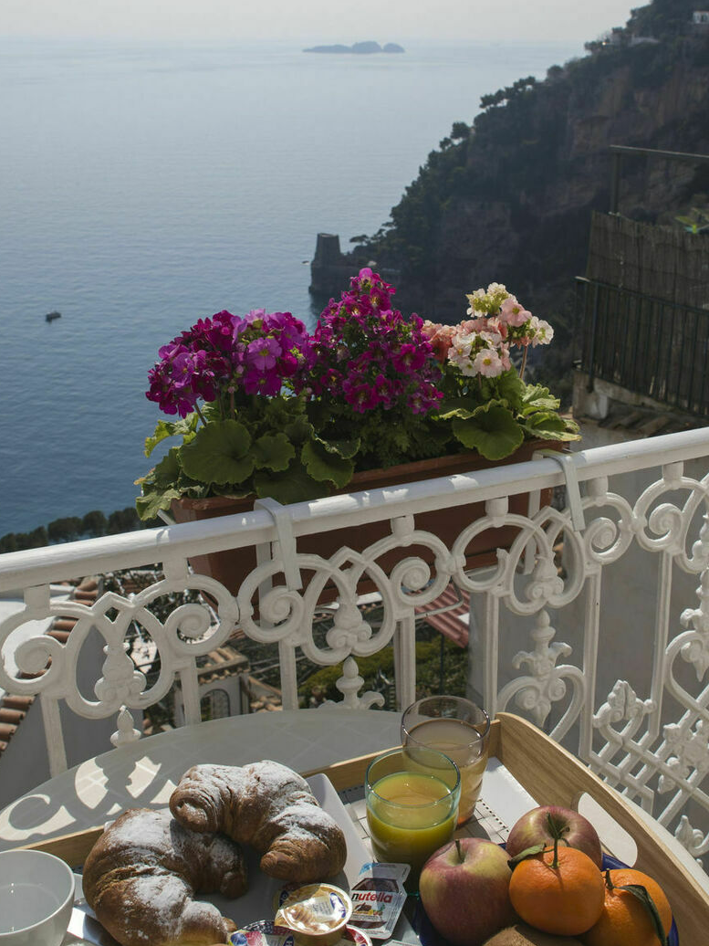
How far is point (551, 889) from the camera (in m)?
0.774
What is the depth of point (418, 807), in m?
0.913
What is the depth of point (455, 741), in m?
1.004
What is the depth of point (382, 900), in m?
0.851
